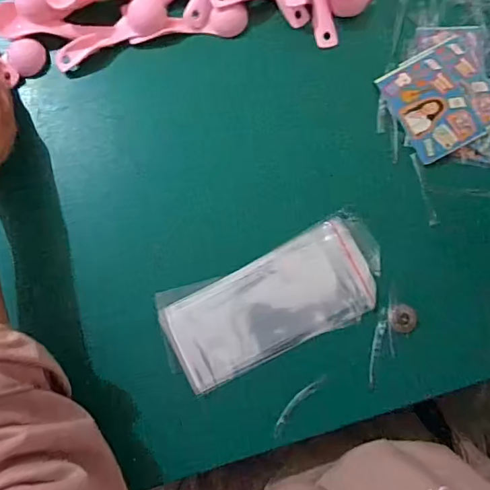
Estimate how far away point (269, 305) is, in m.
0.390
